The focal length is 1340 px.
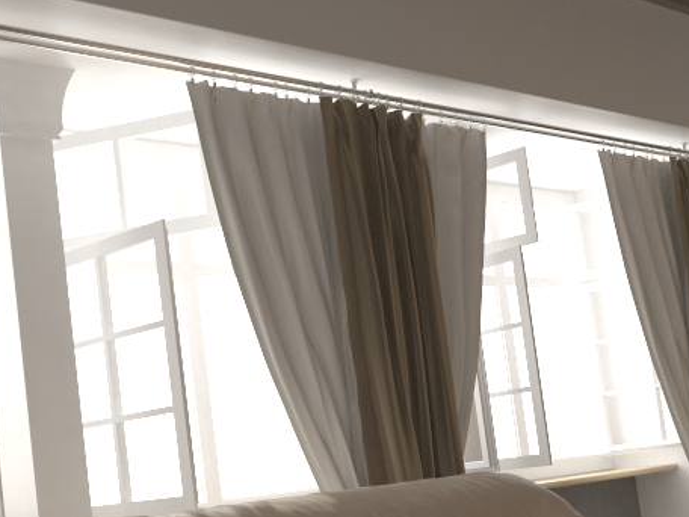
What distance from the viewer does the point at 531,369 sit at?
5.62 m

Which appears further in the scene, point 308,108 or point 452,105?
point 452,105

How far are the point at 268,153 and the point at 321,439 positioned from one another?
95cm

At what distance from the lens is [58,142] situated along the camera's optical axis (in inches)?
183

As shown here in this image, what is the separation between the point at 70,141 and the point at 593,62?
2289mm

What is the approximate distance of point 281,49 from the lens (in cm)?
434

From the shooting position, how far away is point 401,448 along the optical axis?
435 centimetres

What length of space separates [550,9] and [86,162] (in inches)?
77.8

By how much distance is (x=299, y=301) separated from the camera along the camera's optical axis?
14.4 feet

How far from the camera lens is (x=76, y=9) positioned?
3733mm

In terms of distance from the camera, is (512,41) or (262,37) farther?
(512,41)

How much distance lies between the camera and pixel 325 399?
14.3ft

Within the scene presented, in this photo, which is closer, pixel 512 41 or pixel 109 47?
pixel 109 47

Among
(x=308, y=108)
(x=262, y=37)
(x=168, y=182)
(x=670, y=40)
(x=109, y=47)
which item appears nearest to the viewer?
(x=109, y=47)

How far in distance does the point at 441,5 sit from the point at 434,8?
52mm

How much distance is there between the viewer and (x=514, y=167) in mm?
6589

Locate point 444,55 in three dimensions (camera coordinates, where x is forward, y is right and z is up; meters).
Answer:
(4.95, 0.35, 0.72)

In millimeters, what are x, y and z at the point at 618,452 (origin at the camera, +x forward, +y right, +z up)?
(7105, 1418, -1015)

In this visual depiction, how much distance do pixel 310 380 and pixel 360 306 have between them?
327 mm

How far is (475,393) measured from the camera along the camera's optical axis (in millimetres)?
5320

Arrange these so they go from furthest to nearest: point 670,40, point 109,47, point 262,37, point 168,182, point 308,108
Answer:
1. point 670,40
2. point 168,182
3. point 308,108
4. point 262,37
5. point 109,47

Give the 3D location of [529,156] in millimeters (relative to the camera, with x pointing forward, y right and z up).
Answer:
(6407, 850, 467)

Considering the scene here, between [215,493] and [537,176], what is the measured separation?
2.67m
